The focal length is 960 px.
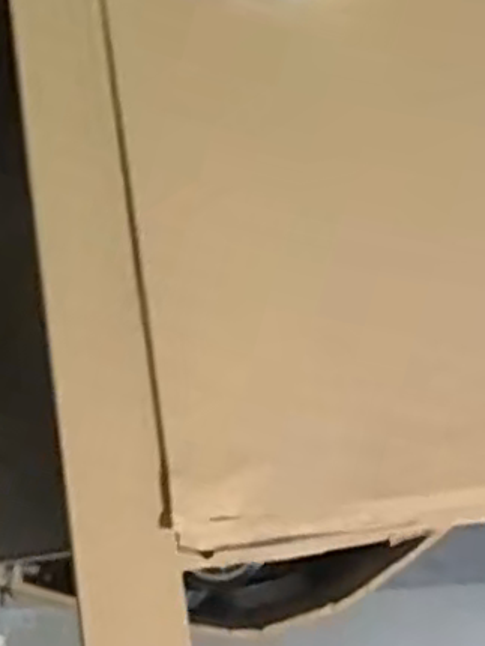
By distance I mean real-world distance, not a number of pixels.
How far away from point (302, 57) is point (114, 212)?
0.122m

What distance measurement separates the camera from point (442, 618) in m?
1.281

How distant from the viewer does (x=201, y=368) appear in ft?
1.291

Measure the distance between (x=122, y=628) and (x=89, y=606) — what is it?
15mm

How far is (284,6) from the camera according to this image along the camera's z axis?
1.474 ft

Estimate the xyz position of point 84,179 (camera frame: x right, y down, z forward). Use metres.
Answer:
(-0.067, -0.061, 0.406)

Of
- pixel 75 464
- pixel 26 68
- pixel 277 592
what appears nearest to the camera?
pixel 75 464

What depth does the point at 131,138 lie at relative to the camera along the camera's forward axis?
0.413 metres

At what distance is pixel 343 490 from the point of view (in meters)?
0.391

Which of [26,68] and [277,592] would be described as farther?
[277,592]

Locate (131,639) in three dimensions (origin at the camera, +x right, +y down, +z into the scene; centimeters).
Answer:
(-4.1, 11.9, 35.2)

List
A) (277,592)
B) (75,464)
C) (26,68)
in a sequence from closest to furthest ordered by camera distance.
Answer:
1. (75,464)
2. (26,68)
3. (277,592)

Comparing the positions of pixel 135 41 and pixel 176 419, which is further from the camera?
pixel 135 41

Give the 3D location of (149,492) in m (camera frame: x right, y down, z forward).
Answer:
(-0.036, 0.066, 0.370)

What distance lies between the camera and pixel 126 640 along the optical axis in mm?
351

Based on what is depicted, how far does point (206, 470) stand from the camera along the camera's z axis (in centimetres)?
37.9

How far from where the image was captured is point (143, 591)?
1.174ft

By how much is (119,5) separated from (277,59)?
2.96 inches

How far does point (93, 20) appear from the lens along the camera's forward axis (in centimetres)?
43.1

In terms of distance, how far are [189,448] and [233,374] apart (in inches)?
1.49

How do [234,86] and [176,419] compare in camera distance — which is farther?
[234,86]

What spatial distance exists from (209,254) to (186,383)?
0.197 feet

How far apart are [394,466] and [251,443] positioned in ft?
0.194
